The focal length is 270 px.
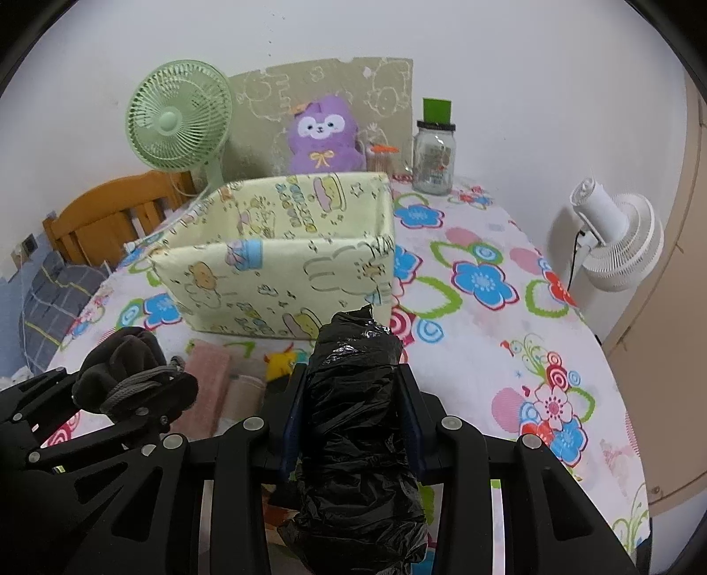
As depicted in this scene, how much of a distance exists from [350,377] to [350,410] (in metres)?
0.012

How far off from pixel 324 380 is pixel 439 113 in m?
0.469

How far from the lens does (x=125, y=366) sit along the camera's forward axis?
93 mm

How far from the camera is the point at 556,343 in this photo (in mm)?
207

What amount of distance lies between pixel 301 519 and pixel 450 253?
1.026 feet

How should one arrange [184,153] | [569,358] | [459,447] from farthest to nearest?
[184,153] → [569,358] → [459,447]

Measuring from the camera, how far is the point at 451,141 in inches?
15.46

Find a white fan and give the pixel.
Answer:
(614,234)

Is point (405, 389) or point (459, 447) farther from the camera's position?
point (405, 389)

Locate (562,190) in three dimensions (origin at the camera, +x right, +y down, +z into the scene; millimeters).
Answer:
(574, -306, 526)

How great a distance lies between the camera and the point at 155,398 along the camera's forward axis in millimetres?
101

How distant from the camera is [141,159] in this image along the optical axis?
0.338 m

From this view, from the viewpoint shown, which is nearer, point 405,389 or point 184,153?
point 405,389

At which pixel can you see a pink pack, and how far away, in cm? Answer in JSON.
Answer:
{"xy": [207, 372], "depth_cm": 17.9}

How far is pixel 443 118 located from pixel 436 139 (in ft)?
0.142

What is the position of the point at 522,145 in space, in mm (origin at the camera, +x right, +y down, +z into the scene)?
(409, -376, 474)

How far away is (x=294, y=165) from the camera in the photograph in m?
0.455

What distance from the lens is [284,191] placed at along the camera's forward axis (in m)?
0.280

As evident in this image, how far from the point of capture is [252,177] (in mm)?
585
